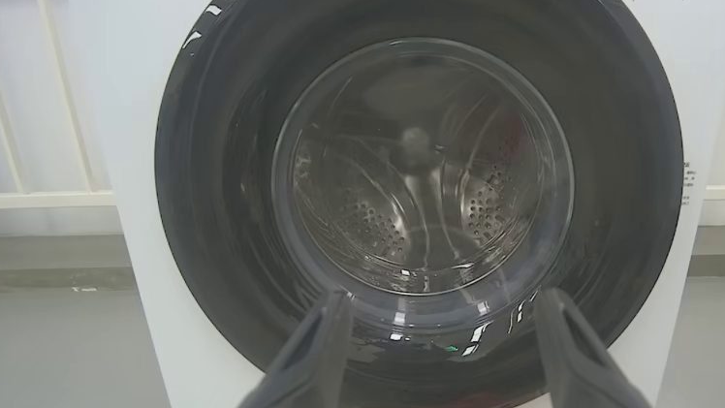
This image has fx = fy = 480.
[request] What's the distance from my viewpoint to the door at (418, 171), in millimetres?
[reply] 496mm
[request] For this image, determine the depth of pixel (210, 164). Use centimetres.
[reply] 44.3cm
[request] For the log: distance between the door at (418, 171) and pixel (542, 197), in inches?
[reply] 5.1in
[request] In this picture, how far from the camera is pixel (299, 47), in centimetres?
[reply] 41.3cm
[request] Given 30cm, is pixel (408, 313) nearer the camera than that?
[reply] no
